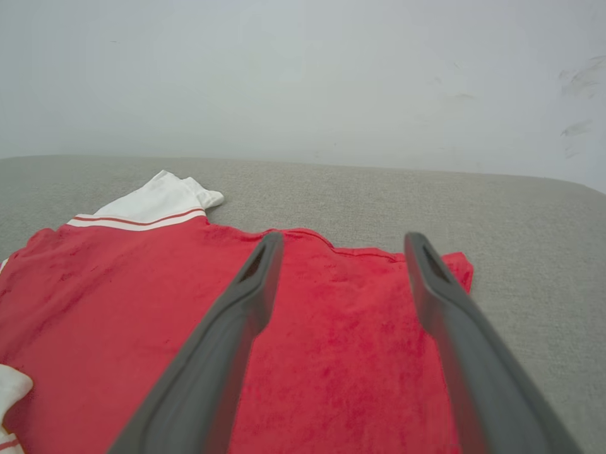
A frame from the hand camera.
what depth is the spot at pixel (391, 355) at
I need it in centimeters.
I'd say 20.9 cm.
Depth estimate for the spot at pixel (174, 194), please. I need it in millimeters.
Roughly 397 mm.
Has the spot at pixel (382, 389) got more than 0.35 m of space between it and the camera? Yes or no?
no
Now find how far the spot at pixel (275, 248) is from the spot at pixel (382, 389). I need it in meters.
About 0.151 m, straight-line.
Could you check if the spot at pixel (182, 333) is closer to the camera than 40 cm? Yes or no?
yes
